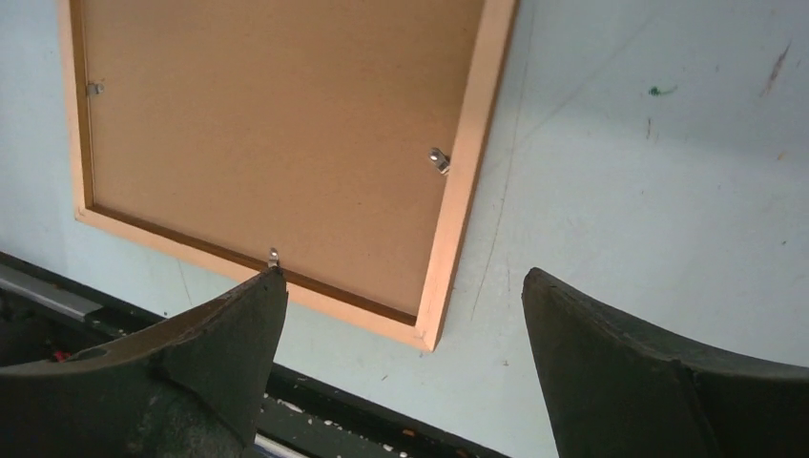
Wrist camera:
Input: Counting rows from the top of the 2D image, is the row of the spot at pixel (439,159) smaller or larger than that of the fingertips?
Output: smaller
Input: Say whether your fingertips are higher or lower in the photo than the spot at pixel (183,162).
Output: lower
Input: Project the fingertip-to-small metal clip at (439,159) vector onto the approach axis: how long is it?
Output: 10.4 centimeters
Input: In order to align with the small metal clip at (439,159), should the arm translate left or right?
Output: right
